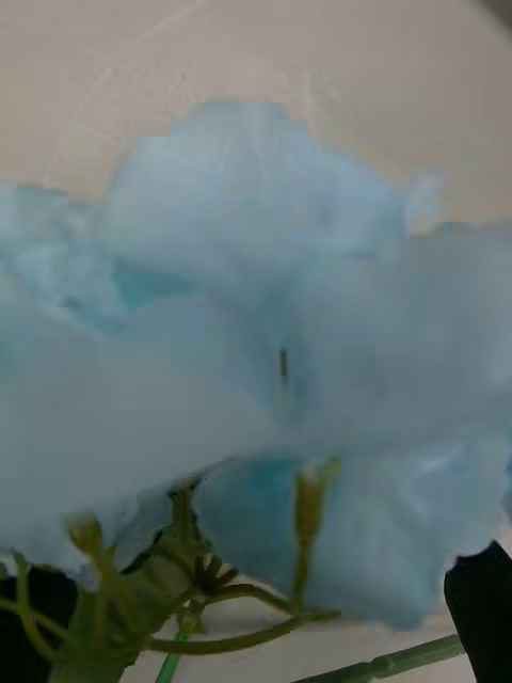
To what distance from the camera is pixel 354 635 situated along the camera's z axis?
138mm

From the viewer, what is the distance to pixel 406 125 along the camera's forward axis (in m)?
0.110

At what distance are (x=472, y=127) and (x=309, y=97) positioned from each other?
0.044m

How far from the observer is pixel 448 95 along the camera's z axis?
4.30 inches

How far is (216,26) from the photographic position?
104 mm

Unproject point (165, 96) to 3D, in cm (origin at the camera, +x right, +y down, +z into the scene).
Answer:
(-2.2, -6.3, 10.6)

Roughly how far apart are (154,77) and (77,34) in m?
0.021

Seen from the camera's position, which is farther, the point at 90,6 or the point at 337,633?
the point at 337,633

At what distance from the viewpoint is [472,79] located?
0.109 m

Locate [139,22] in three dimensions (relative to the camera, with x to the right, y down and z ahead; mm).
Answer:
(-28, -79, 103)

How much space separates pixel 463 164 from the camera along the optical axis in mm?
112

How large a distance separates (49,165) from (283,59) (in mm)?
66

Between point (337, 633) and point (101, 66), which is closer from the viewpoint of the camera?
point (101, 66)

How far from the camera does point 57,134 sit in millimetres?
106

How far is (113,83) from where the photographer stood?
105mm

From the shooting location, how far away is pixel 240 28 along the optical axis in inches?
4.09

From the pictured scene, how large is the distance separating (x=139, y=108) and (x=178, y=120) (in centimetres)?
1.0

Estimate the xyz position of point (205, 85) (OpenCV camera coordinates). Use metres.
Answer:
(-0.011, -0.066, 0.106)

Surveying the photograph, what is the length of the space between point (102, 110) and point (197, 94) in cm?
2.5

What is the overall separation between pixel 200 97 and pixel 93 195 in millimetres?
37

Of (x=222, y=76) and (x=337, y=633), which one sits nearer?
(x=222, y=76)
